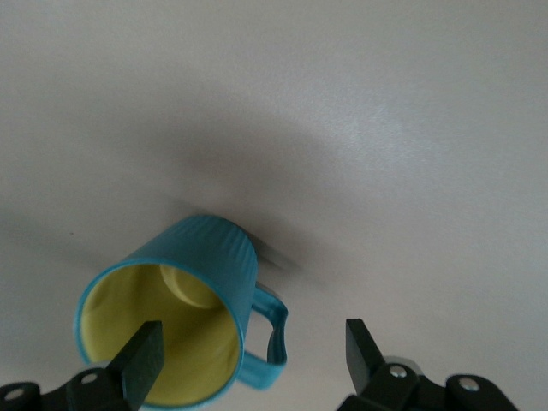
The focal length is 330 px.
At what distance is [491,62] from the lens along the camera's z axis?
20.4 cm

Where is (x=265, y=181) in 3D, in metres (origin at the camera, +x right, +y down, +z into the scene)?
(-0.008, -0.018, 0.229)

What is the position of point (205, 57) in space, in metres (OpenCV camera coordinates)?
(-0.046, -0.097, 0.214)

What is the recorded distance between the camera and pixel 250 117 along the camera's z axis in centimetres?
22.0

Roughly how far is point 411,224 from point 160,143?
0.18 meters

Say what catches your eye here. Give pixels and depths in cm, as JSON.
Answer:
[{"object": "cup", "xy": [206, 257], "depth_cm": 17.1}]

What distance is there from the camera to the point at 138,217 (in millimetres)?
240

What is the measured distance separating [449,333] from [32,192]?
1.069 feet

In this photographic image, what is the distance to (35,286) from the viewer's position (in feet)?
0.84

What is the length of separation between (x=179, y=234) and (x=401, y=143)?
0.15 meters

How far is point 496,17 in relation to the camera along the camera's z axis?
0.20m

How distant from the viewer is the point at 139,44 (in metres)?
0.21

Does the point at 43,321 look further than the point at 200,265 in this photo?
Yes

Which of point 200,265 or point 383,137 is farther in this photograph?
point 383,137

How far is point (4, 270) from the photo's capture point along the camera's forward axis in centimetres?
25.6

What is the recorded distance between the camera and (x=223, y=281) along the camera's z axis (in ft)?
0.53

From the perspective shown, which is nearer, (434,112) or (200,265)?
(200,265)

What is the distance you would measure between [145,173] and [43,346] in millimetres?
174
